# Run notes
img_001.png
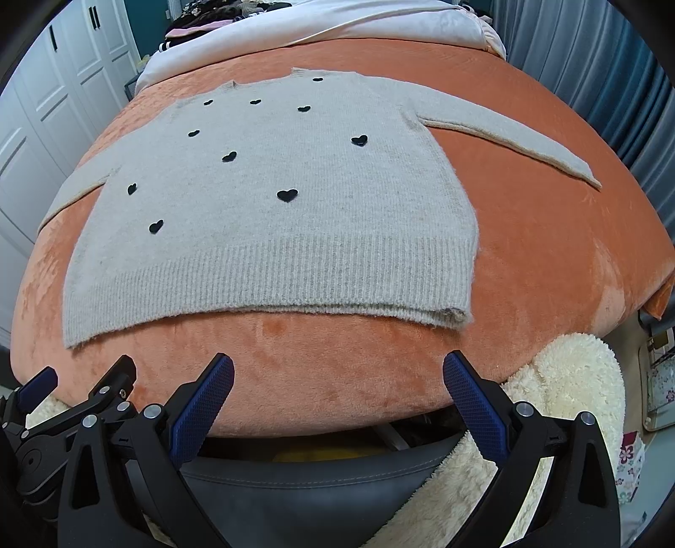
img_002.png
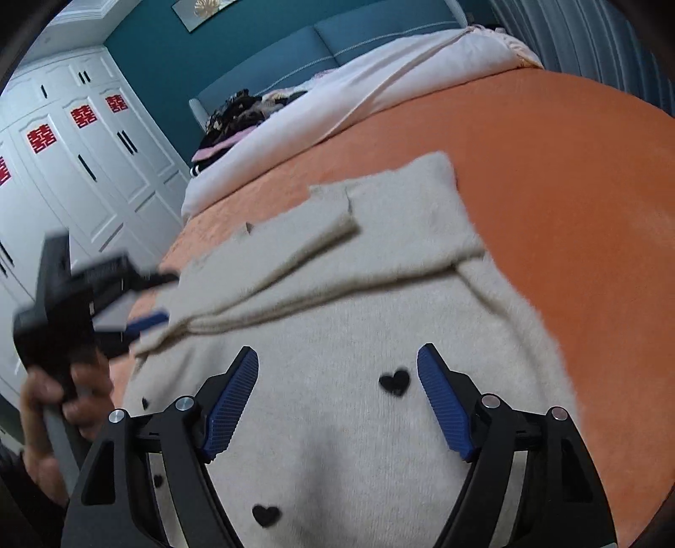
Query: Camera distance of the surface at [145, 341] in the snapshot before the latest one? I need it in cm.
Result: ~18.6 centimetres
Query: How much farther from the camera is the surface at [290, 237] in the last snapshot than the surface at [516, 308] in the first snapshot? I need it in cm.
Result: 12.8 centimetres
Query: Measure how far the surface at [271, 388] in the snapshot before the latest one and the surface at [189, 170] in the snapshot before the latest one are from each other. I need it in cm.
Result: ~28.4 centimetres
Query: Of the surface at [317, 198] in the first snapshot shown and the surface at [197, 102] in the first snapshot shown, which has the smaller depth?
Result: the surface at [317, 198] in the first snapshot shown
